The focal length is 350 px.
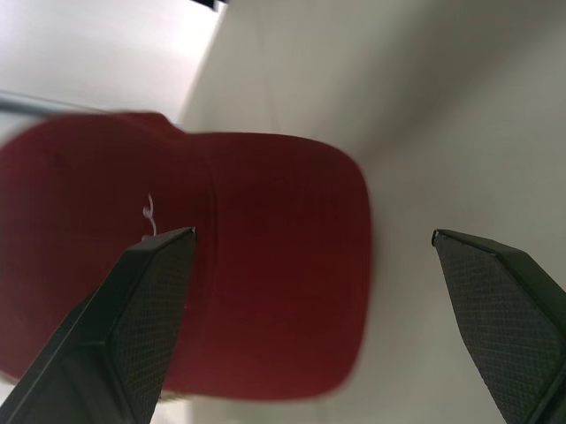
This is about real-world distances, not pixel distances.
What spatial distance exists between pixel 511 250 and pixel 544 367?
0.082ft

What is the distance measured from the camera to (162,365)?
0.240 feet

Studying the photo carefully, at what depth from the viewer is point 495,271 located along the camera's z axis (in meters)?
0.073

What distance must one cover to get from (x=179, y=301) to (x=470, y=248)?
72 millimetres

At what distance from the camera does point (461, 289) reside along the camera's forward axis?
8.7 cm

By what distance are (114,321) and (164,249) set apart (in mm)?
22

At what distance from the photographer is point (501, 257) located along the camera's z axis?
0.073 m

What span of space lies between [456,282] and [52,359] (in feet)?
0.291

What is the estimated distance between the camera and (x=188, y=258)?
9.4 centimetres

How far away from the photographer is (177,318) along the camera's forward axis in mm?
84

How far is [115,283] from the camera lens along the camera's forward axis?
6.4 centimetres

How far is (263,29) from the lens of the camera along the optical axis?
0.417 metres

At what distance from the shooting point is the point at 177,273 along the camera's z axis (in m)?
0.084

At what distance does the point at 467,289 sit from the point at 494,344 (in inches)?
0.58

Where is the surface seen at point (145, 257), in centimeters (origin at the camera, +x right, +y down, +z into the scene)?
(-2.8, 0.9, 7.0)

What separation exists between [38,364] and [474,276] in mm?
88

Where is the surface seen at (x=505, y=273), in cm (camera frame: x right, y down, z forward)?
(4.5, 1.2, 7.0)

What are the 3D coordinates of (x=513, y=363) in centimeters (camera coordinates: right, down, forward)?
(4.5, 2.9, 6.7)
